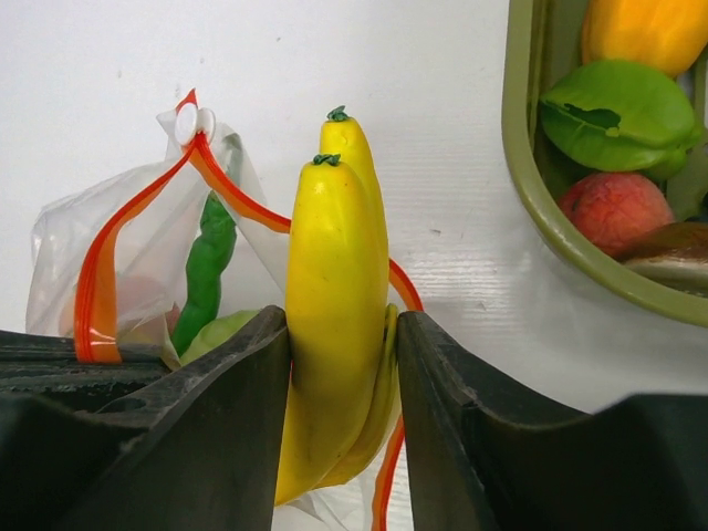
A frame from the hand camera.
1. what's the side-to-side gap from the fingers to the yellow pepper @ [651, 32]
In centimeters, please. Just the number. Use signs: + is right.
+16
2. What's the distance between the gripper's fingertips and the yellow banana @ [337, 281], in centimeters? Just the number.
3
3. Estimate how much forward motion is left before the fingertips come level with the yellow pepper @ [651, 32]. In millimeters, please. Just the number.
173
